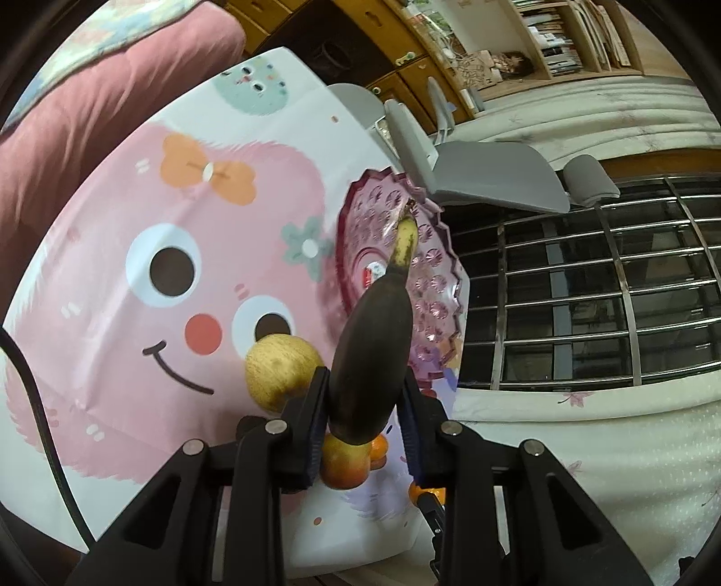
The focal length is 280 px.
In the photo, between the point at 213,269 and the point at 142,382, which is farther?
the point at 213,269

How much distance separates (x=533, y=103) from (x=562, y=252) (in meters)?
0.585

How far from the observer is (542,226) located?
0.767 m

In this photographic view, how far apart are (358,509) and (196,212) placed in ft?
1.315

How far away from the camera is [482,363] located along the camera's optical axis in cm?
68.5

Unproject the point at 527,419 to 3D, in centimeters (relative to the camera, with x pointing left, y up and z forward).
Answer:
(-31.4, -21.2, 41.9)

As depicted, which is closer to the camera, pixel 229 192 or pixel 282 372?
pixel 282 372

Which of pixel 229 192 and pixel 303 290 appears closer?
pixel 229 192

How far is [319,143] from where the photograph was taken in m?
0.322

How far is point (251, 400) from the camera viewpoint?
0.229 metres

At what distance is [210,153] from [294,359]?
21.1 centimetres

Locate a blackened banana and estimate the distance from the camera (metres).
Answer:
(374,352), 0.084 metres

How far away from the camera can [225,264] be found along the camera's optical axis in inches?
8.83

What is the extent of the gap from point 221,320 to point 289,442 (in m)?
0.175

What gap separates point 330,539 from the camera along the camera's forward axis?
0.264 m

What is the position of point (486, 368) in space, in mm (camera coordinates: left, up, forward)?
(-338, -164, 668)

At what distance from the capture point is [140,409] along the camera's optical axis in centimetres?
15.3

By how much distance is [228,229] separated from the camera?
0.746 feet
